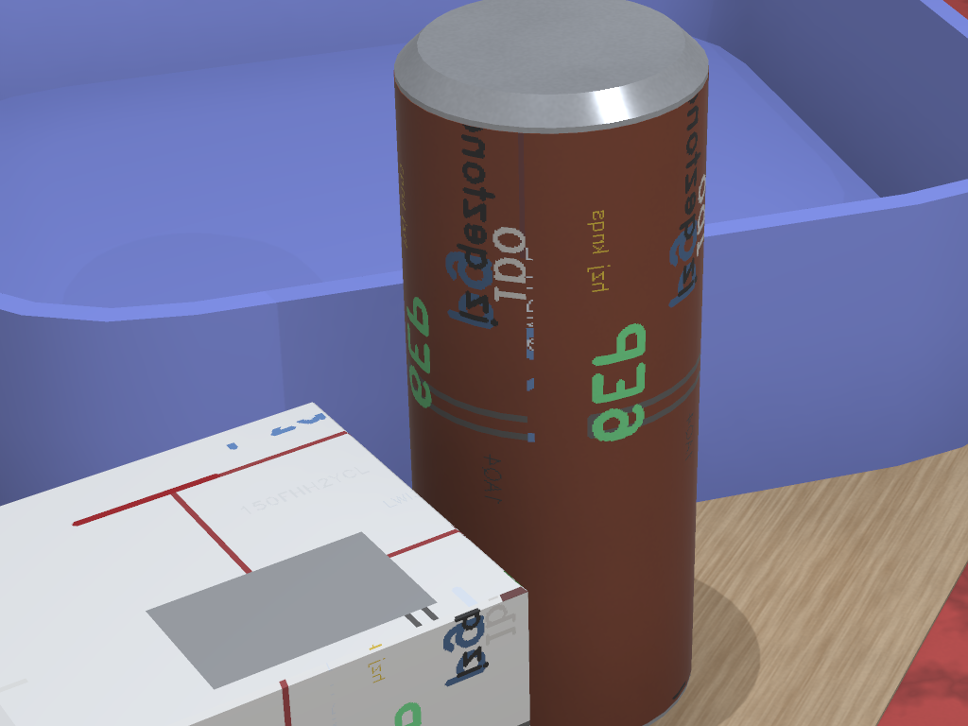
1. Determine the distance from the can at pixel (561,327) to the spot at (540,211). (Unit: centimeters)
2.2
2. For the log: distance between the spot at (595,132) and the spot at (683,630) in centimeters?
11.1
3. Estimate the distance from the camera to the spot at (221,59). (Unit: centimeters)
71.7
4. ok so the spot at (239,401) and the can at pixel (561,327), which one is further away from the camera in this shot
spot at (239,401)
